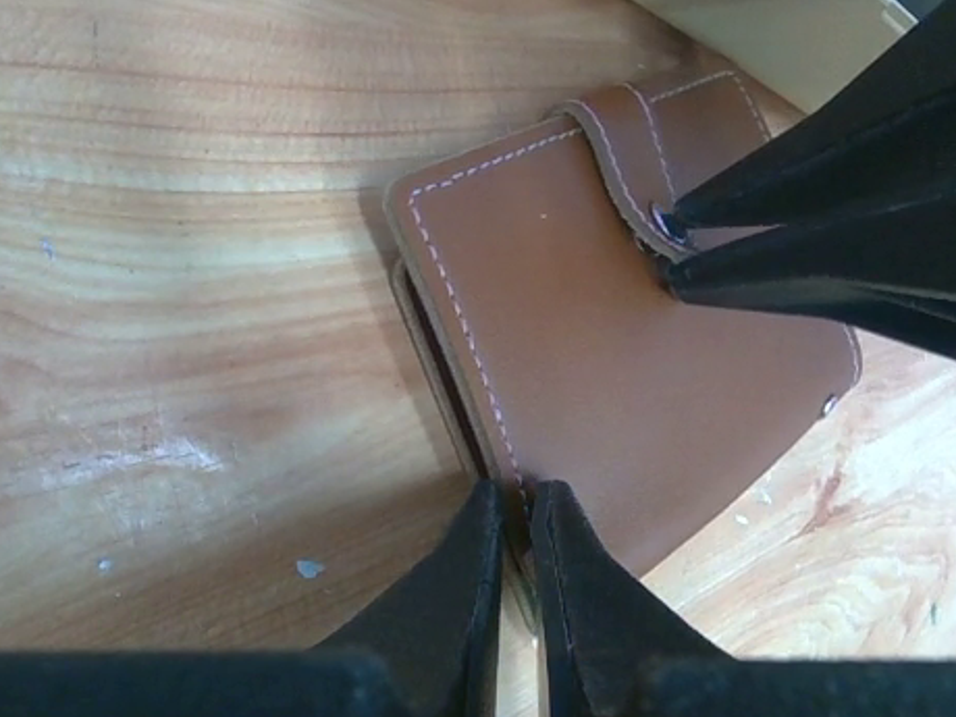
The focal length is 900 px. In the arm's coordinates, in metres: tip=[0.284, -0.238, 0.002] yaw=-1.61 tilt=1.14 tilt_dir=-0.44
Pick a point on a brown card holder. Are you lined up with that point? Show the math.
Brown card holder: at (632, 393)
Where the gripper would land if lowered vertically: (495, 498)
Offset right in the image ~ 0.023 m
Offset up in the image ~ 0.019 m
Image right, in the arm's axes = (cos(yaw), sin(yaw)) = (cos(-1.61), sin(-1.61)) = (-0.039, -0.999)
Image up, in the arm's axes = (-sin(yaw), cos(yaw)) = (0.999, -0.039)
Move = offset right * image right + offset up * image up = 0.023 * (-0.039, -0.999) + 0.019 * (0.999, -0.039) = (0.018, -0.024) m
Target = tip + move = (0.284, -0.238) + (0.018, -0.024) = (0.302, -0.262) m
Length of the move = sqrt(0.018**2 + (-0.024)**2) = 0.030 m
Lined up (within 0.02 m)? 0.030 >= 0.02, so no
